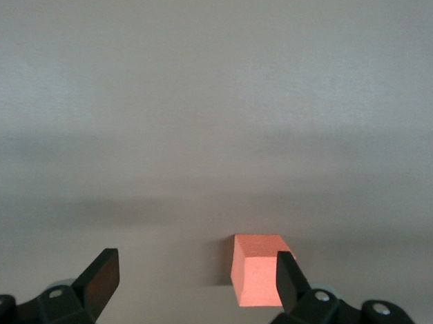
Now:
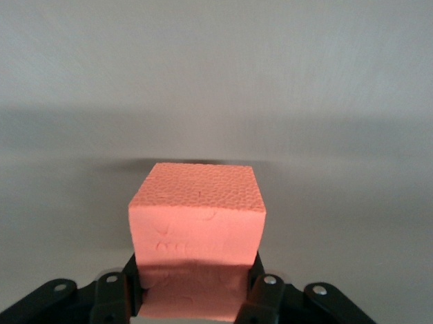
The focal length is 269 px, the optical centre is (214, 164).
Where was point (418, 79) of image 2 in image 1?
[376, 164]
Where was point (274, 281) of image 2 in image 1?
on the gripper
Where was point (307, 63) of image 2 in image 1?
[315, 159]
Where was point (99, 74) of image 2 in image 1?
[202, 170]
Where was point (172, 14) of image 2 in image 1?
[243, 139]
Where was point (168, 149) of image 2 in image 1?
[239, 210]
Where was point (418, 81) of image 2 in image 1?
[376, 165]
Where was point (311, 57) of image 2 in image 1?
[317, 156]
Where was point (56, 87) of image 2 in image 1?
[178, 179]
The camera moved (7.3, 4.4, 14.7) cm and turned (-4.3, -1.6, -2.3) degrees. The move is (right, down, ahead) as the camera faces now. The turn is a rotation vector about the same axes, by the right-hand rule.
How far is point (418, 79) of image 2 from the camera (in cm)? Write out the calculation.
In image 1: (376, 164)
Lens distortion: small
With the camera's turn undone = (376, 164) rotated by (4.3, 1.6, 2.3) degrees = (387, 150)
Parallax in y = 150 - 79 = 71 px
Pixels from centre = 150 - 164 = -14 px
Depth = (focal length * move down - pixels from centre * move ahead) / parallax = (269 * 4.4 - (-14) * 14.7) / 71 = (1183.6 - (-205.8)) / 71 = 1389.4 / 71 = 19.6 cm
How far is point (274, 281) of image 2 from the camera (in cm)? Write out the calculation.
In image 1: it moves with the camera, so can't triangulate
Estimated depth ≈ 11.3 cm
